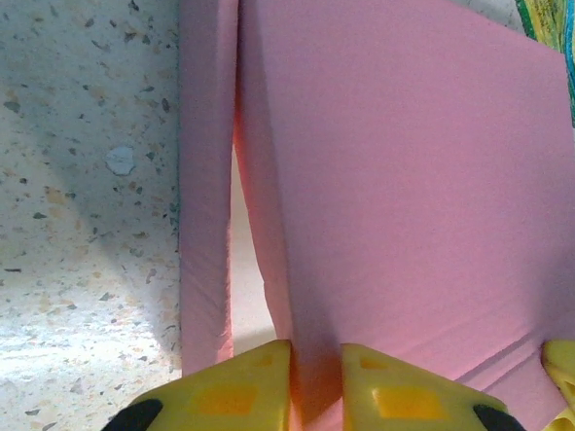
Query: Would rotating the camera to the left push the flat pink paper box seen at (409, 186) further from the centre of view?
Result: yes
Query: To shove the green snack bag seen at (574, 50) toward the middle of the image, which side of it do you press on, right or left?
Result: right
